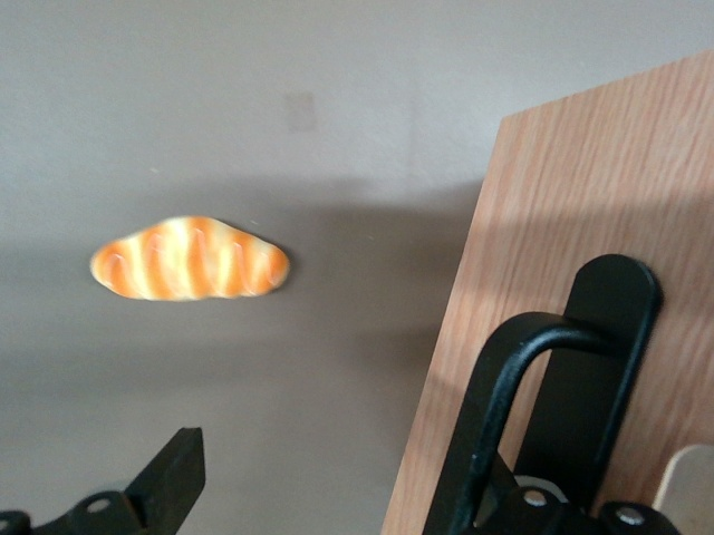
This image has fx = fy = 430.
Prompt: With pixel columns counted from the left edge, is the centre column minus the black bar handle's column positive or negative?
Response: negative

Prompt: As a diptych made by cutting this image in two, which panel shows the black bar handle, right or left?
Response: right

